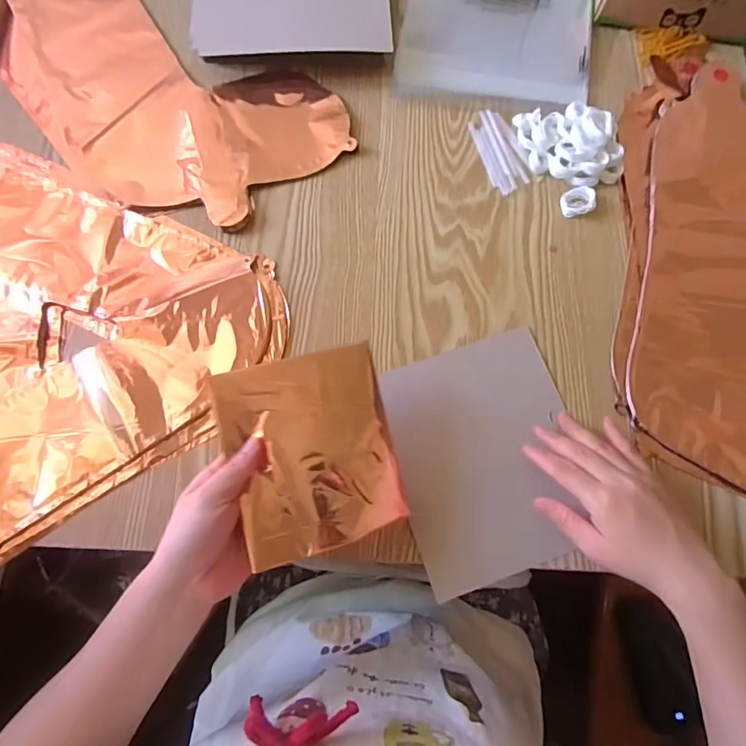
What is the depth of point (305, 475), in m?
0.350
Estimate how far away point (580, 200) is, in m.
0.462
